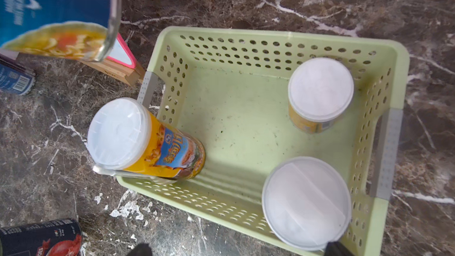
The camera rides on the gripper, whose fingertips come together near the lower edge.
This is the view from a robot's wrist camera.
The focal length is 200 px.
Prompt: Which one are the fingertips closer to: the blue-and-yellow can near (43, 1) or the dark can near (19, 253)?
Response: blue-and-yellow can

